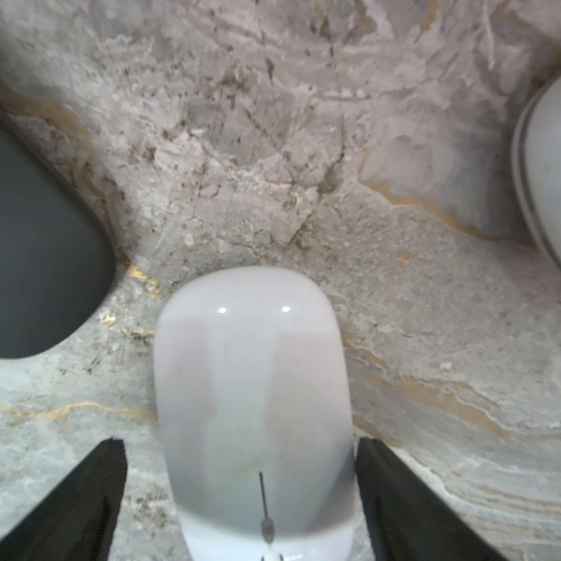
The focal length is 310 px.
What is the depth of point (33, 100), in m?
0.092
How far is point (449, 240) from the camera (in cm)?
10.1
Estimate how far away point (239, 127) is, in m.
0.093
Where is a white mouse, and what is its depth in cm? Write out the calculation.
Position in the image: (250, 363)
Endpoints: (160, 427), (350, 408)
Apparent span = √((350 − 160)² + (427 − 408)²) = 191 px
True span ≈ 5.8 cm
Distance = focal length × true span ÷ apparent span = 310 × 5.8 ÷ 191 = 9.4 cm
